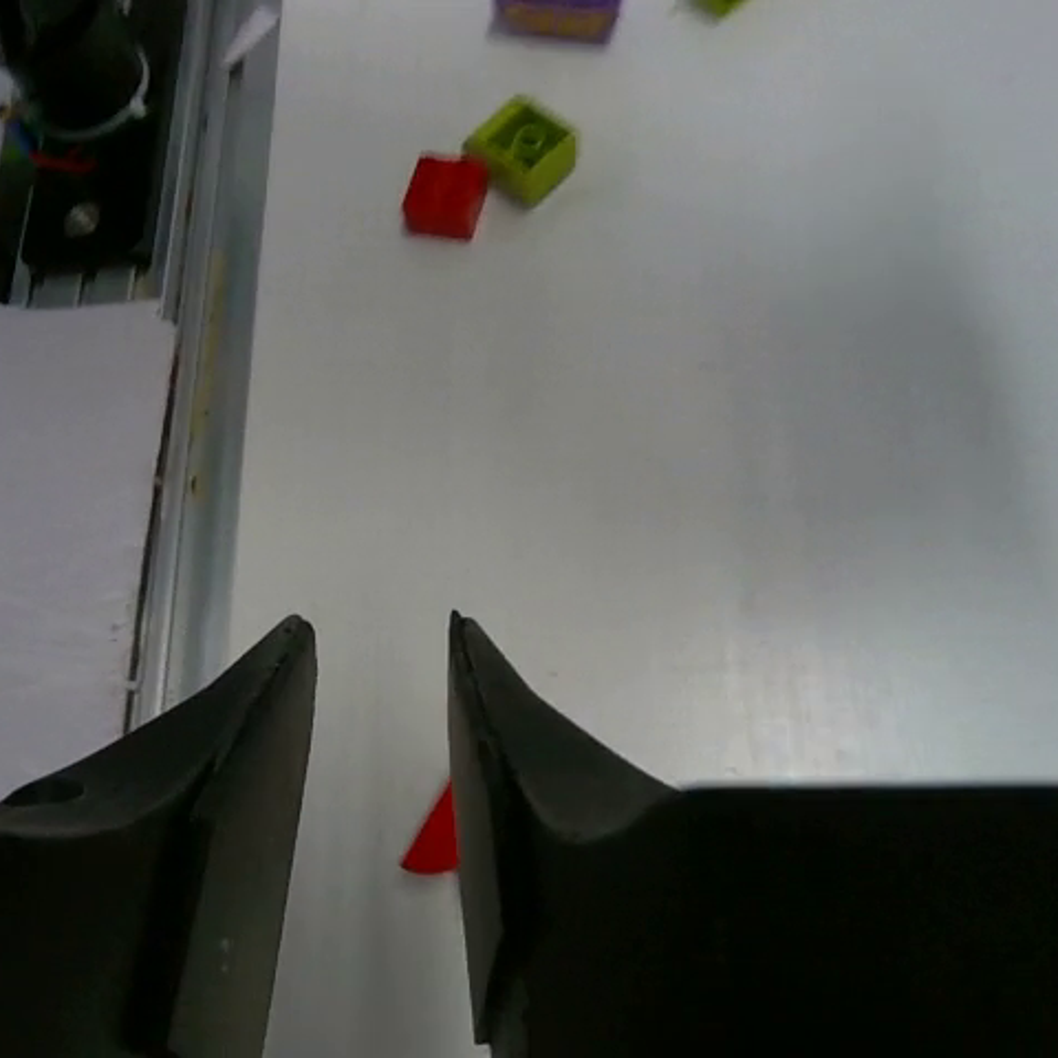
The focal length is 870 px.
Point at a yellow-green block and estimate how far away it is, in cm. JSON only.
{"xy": [527, 144], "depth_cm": 39.9}
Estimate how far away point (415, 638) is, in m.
0.35
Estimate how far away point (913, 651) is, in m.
0.31
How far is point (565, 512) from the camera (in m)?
0.35
